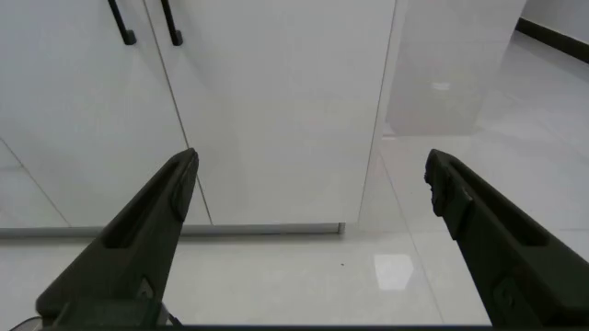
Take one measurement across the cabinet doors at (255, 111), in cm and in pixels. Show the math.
Actual size ≈ 37.5 cm
Endpoints: (180, 111), (375, 111)
Size in the image = 375 - 180 = 195 px
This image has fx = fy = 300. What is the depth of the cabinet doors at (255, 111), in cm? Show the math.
Depth = focal length * actual size / size in the image = 300 * 37.5 / 195 = 57.7 cm
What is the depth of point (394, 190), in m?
0.986
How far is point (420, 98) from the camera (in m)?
1.219
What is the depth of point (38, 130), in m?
0.616
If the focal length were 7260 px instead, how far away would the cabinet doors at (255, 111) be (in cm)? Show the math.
Depth = focal length * actual size / size in the image = 7260 * 37.5 / 195 = 1396.2 cm
